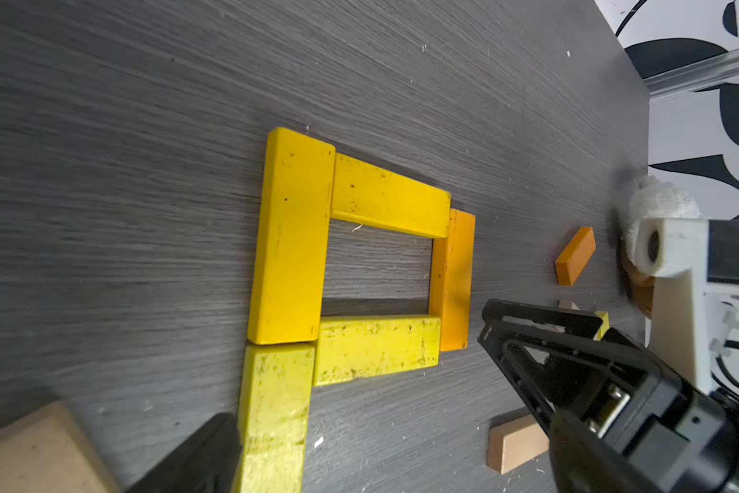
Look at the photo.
[INFO] closer to TCP (the long yellow-green wooden plank at column 388, row 344/the orange plank at column 452, row 250): The long yellow-green wooden plank.
